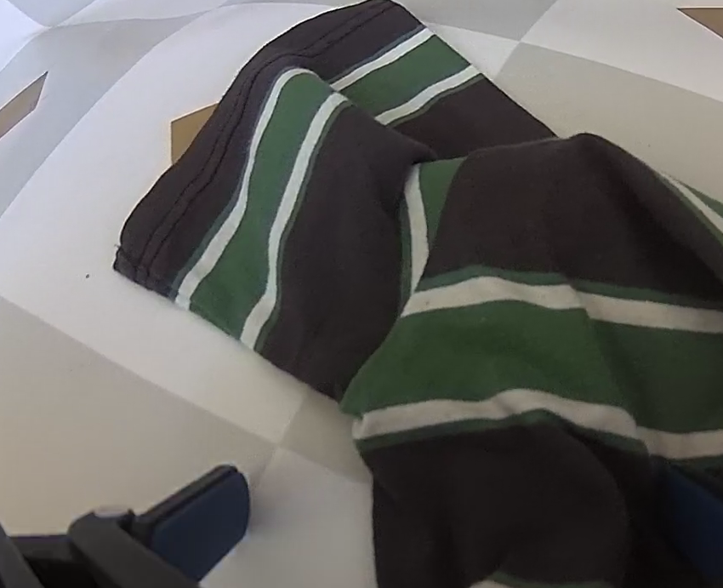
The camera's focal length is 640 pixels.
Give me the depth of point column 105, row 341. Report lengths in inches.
Approximately 7.5 in.
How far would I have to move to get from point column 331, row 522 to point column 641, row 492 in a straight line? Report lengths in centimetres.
Approximately 7.6 cm.
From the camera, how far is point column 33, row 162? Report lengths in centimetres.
Approximately 26.0 cm.
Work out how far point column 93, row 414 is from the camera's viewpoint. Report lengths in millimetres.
Approximately 177 mm.
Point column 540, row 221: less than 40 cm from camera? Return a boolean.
True
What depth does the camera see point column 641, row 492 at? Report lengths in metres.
Approximately 0.122 m.
